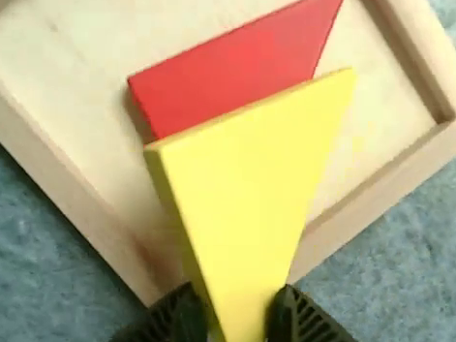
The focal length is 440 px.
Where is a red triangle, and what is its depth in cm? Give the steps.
Position in the image: (266, 56)
Edge pixels: (142, 111), (332, 27)
Span in the image = sqrt((332 - 142)^2 + (111 - 27)^2) = 208 px
Real span: about 5.8 cm
Distance from the camera = focal length * real span / span in the image = 440 * 5.8 / 208 = 12.3 cm
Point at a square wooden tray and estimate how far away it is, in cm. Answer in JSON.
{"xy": [38, 56], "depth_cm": 12.2}
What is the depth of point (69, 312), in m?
0.14
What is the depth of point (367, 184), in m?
0.14
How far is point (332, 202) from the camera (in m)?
0.14
